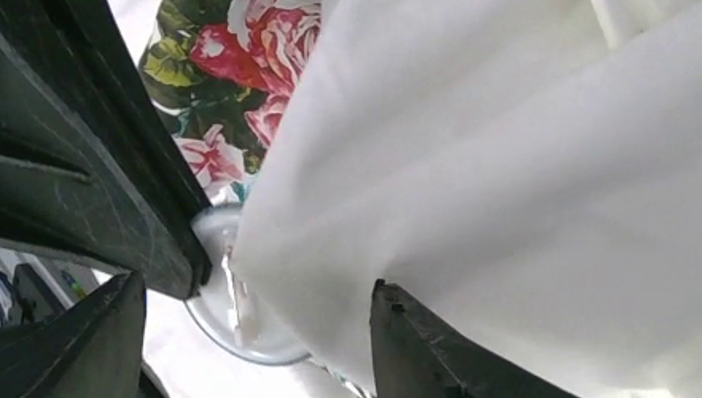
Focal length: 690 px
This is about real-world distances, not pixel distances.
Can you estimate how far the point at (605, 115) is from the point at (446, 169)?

41 millimetres

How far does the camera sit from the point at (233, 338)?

171 millimetres

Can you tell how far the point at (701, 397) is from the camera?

197 millimetres

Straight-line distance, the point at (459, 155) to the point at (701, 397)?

95 millimetres

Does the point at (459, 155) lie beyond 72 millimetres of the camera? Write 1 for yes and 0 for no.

1

